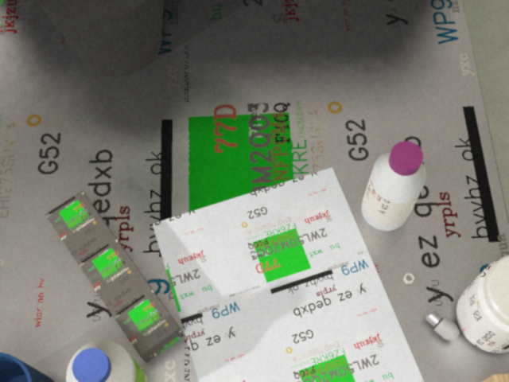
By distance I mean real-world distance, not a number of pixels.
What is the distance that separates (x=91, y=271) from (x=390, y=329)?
0.308 metres

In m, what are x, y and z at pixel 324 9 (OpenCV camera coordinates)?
(0.088, -0.229, 0.869)

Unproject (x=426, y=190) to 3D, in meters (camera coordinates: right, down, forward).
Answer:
(0.191, 0.000, 0.764)

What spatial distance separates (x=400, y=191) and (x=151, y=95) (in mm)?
327

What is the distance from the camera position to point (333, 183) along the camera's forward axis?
2.522ft

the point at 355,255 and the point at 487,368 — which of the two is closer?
the point at 487,368

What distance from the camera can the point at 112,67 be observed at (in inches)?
31.74

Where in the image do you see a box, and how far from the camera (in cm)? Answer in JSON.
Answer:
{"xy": [114, 277], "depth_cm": 68.9}

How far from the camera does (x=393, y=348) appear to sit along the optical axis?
27.28 inches

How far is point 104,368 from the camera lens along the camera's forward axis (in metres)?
0.570

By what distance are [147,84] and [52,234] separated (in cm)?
21.1

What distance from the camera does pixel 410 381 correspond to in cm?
67.9

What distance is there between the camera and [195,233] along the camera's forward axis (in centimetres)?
74.6

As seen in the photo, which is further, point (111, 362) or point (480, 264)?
point (480, 264)

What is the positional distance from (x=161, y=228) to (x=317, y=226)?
0.169 m

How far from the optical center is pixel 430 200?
0.759m

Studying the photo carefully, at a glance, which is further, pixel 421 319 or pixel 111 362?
pixel 421 319

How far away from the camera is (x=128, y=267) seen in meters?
0.693
